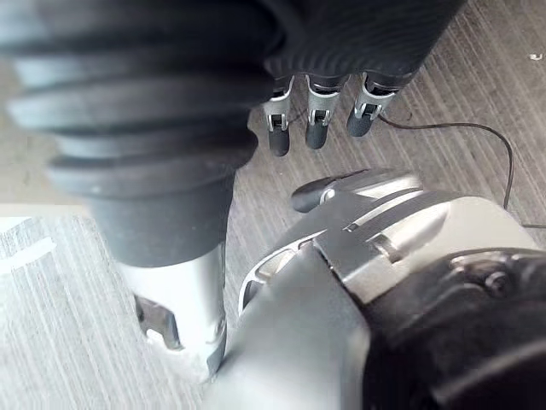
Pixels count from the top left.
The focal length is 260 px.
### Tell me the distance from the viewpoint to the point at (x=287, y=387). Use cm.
about 6.1 centimetres

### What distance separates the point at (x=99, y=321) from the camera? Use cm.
about 69.0 centimetres

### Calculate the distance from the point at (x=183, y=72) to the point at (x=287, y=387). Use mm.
about 71 millimetres

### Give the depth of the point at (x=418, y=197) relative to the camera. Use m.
about 0.076 metres

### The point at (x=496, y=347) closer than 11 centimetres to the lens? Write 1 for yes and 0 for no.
1

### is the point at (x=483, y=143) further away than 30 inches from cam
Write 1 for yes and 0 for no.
0

